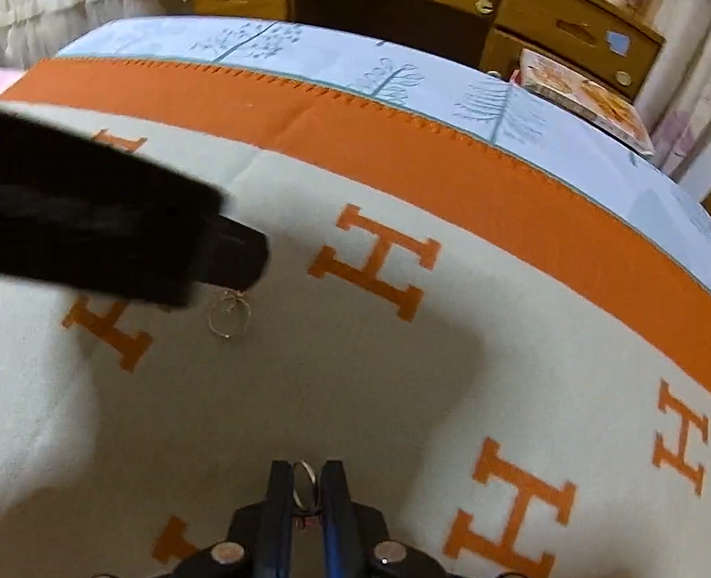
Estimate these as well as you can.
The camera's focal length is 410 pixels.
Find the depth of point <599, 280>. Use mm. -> About 196 millimeters.
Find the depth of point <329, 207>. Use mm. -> About 197 millimeters.
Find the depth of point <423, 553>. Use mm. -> About 70 millimeters.
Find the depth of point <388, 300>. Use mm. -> About 172 millimeters.
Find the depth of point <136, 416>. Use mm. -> About 133 millimeters.
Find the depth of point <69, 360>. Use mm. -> About 141 millimeters.
